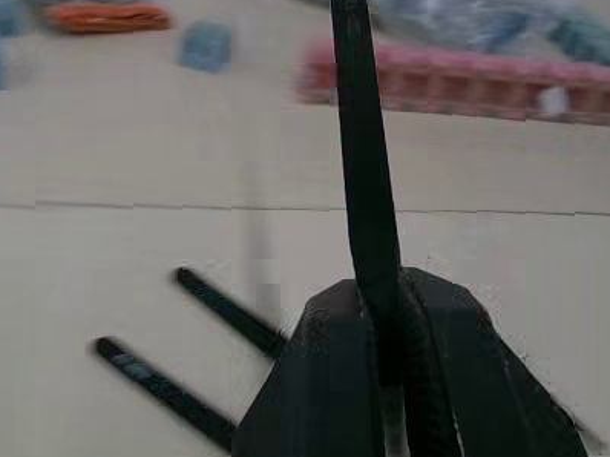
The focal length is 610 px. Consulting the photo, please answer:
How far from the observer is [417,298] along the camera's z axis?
0.08 metres

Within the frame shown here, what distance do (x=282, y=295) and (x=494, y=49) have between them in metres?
0.29

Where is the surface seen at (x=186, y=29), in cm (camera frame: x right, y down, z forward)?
(-8.0, -13.5, 41.3)

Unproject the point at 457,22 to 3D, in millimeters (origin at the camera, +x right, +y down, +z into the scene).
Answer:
(106, -143, 415)

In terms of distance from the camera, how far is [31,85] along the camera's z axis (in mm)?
325

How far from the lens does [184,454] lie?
0.547 ft

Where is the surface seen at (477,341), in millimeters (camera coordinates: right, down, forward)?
(20, 13, 70)

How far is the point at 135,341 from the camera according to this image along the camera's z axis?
19.6cm

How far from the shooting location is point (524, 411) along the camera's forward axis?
6.3cm

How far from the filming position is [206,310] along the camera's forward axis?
21.0cm

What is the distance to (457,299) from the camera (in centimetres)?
7.8

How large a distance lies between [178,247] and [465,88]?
0.20 metres

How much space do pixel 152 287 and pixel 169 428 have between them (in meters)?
0.06

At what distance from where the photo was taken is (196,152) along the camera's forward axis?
0.29 meters

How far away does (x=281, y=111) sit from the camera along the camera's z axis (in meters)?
0.34

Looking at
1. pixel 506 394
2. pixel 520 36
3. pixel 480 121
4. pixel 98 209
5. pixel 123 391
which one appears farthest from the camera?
pixel 520 36

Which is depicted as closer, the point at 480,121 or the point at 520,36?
the point at 480,121

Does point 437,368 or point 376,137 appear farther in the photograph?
point 376,137

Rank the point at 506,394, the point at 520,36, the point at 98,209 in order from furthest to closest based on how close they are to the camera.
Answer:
1. the point at 520,36
2. the point at 98,209
3. the point at 506,394

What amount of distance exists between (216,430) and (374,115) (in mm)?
109

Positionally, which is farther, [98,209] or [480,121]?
[480,121]

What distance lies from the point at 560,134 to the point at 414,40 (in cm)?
13.2

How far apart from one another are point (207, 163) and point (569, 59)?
32.1 centimetres
